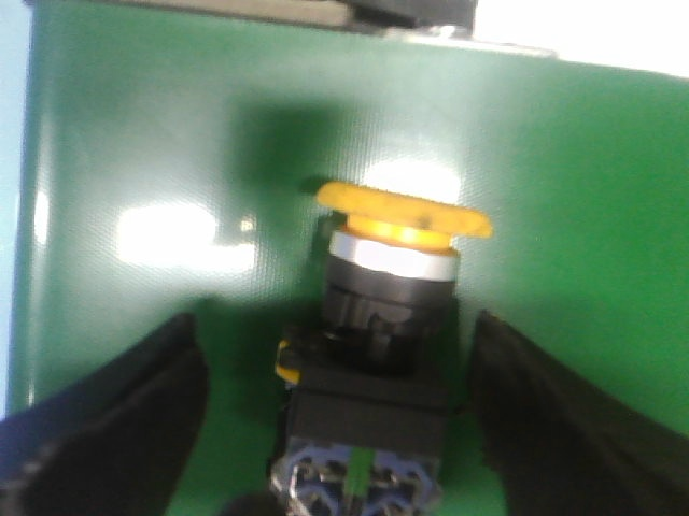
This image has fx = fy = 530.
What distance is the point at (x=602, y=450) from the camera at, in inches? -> 2.9
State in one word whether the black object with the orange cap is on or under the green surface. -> On
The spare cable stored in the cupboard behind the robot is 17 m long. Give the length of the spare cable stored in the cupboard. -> 17 m
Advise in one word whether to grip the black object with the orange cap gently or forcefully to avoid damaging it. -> Gently
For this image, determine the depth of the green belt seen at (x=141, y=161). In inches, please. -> 5.3
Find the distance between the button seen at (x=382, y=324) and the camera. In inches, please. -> 4.1
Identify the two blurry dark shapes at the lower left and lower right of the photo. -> Gripper fingers
